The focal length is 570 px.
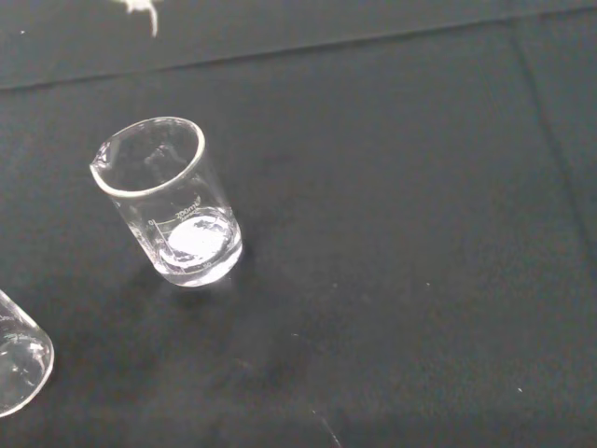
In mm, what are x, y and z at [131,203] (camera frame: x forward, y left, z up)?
(328, 97, 12)

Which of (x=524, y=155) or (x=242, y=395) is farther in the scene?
(x=524, y=155)

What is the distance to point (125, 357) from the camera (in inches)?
14.34

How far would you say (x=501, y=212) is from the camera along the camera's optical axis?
1.258 ft

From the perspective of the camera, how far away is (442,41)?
0.518 m

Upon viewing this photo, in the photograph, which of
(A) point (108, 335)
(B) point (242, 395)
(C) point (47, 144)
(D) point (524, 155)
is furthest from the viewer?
(C) point (47, 144)

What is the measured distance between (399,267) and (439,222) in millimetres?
46

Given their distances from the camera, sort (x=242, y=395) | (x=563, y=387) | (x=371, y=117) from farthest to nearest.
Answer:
(x=371, y=117) → (x=242, y=395) → (x=563, y=387)

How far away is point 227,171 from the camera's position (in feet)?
1.507

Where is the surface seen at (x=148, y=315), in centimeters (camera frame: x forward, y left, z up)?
(38.2, 10.2, -6.0)

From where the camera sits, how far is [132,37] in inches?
24.57

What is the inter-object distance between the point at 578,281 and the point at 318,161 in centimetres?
20.3

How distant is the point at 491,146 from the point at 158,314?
0.267 meters

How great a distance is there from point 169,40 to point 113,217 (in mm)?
247

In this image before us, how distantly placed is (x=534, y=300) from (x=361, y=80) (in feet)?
0.828

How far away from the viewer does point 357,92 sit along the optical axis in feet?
1.619

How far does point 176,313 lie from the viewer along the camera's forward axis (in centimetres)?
37.8

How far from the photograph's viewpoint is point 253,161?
461 millimetres

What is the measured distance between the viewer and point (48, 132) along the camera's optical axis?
0.540 m

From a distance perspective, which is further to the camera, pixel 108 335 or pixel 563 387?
pixel 108 335

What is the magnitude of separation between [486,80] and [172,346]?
32.4 centimetres

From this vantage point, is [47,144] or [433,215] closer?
[433,215]

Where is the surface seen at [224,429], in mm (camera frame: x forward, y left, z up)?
(322, 43, -115)
